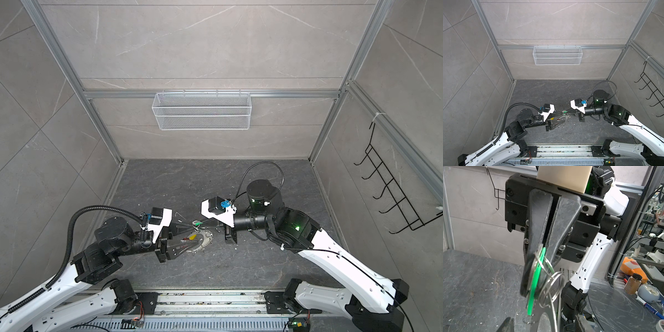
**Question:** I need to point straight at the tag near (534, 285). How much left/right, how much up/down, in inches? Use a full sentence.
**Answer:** The horizontal and vertical correction to target the tag near (534, 285) is 0.2 inches left and 1.3 inches up.

